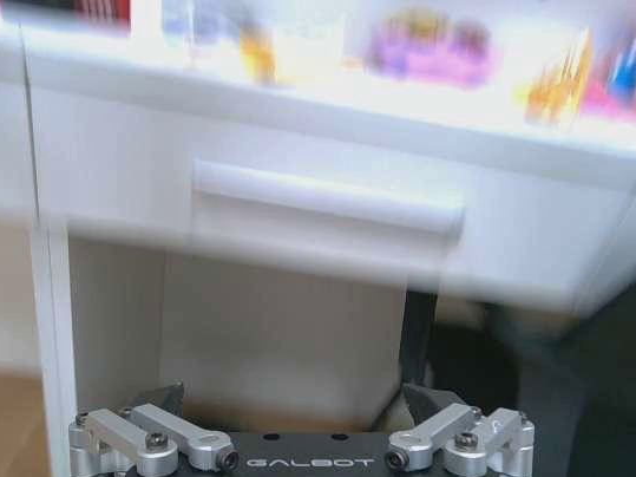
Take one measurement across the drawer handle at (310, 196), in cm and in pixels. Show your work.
True span ≈ 21.9 cm
Opposite edges: (195, 180), (461, 218)
Span in the image = √((461 - 195)² + (218 - 180)²) = 269 px
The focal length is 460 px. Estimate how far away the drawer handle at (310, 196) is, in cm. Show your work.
Depth = focal length × true span / span in the image = 460 × 21.9 / 269 = 37.4 cm
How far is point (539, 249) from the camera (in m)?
0.394
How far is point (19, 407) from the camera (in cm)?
101.1
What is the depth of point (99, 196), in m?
0.383
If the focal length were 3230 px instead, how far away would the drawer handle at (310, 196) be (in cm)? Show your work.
Depth = focal length × true span / span in the image = 3230 × 21.9 / 269 = 263.0 cm
